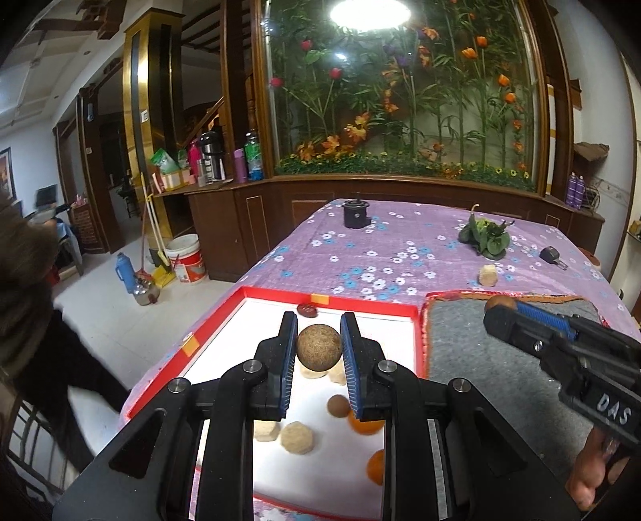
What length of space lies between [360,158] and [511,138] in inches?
41.27

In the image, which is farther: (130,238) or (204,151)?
(130,238)

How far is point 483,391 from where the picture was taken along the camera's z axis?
0.641 feet

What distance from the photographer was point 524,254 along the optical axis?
0.449m

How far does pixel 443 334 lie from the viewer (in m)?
0.280

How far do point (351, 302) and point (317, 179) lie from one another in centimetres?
123.8

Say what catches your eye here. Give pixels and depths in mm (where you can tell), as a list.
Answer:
- small brown fruit (339, 406): 193 mm
- black cylinder (355, 215): 609 mm
- purple flowered cloth (361, 257): 492 mm
- rough brown round fruit (319, 352): 103 mm
- red date (307, 309): 337 mm
- black key fob (551, 255)

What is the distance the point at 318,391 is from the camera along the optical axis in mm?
228

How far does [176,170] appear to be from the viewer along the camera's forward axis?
1651 mm

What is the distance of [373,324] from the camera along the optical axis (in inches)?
12.51

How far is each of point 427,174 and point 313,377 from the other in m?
1.420

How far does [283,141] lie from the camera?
1.476 metres

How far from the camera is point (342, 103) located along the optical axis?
125.3cm

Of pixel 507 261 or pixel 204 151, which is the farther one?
pixel 204 151

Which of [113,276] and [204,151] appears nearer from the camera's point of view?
[204,151]

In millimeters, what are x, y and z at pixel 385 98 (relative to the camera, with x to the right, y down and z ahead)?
(395, -939, 1159)

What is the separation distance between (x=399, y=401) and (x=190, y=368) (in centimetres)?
27.5

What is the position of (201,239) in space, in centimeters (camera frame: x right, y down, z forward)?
(-87.9, -16.6, 172.8)
